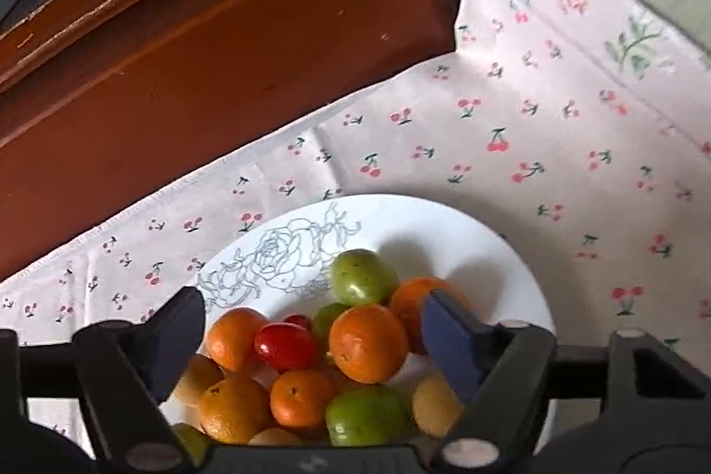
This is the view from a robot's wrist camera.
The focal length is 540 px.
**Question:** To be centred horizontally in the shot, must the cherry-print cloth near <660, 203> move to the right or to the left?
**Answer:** Left.

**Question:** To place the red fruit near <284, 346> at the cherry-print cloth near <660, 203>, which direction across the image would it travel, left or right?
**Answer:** Right.

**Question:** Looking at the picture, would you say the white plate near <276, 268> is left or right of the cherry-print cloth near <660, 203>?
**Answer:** Left.

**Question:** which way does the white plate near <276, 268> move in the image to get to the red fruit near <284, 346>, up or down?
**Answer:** Down.

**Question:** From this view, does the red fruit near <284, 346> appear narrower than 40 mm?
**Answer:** Yes.

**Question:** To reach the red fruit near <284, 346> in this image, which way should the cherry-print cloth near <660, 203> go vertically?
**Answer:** Down.

